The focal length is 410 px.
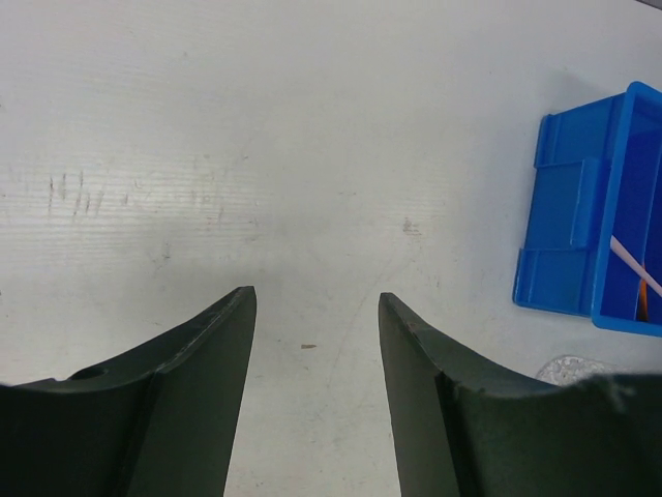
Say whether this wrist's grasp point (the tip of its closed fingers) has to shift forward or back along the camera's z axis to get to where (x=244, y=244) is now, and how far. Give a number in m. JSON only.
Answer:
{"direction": "forward", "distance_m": 0.145}

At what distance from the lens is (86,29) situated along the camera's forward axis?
0.251 m

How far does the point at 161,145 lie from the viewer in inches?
10.65

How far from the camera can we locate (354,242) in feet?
1.074

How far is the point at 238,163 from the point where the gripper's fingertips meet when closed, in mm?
173

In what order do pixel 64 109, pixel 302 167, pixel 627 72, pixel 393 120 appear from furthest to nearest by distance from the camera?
1. pixel 627 72
2. pixel 393 120
3. pixel 302 167
4. pixel 64 109

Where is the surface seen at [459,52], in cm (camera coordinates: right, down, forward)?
(11.6, -17.7, 35.7)

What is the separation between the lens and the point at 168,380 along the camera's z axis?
73mm

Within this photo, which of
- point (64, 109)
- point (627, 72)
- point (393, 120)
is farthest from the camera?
point (627, 72)

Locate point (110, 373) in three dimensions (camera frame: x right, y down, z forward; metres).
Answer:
(-0.040, 0.022, 0.073)

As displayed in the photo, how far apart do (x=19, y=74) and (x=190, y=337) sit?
24.3cm

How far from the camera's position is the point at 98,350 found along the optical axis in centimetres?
26.2

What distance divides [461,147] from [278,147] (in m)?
0.168

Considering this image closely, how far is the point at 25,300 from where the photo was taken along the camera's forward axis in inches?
9.66

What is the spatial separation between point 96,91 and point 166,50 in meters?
0.053

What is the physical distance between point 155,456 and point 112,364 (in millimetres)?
21

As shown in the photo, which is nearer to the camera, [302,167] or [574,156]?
[302,167]

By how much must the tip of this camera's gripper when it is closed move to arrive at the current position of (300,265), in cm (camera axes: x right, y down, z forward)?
(-1.7, -0.8, 16.2)

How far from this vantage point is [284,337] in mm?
309

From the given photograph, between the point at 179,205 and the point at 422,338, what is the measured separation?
0.736 feet

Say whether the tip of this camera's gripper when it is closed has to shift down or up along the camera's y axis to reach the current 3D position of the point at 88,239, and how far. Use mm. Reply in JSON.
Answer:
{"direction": "up", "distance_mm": 26}

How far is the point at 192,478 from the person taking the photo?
0.087 metres

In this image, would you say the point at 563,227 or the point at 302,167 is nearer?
the point at 302,167

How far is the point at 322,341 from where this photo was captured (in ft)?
1.051

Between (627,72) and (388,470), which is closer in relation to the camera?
(388,470)

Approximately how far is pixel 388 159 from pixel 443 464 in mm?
293

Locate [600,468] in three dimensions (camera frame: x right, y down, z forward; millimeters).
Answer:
(22, 18, 33)
